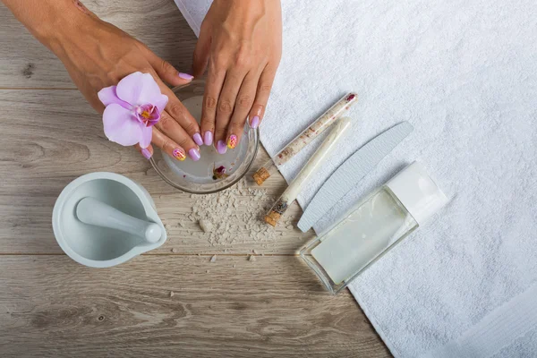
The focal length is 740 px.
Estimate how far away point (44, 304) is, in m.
0.836
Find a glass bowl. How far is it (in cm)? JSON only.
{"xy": [209, 156], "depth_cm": 80.6}
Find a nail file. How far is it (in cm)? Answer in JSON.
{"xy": [353, 173], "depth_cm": 83.5}
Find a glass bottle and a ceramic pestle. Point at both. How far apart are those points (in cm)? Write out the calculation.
Glass bottle: pixel (373, 226), depth ≈ 81.1 cm
Ceramic pestle: pixel (115, 219), depth ≈ 75.5 cm
Offset across the image ≈ 27.2 cm
Depth offset = 81.1 − 75.5 = 5.6 cm
Straight-line distance = √(offset across the image² + depth offset²) = √(27.2² + 5.6²) = 27.8 cm
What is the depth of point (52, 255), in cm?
83.9
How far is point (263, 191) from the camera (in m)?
0.840
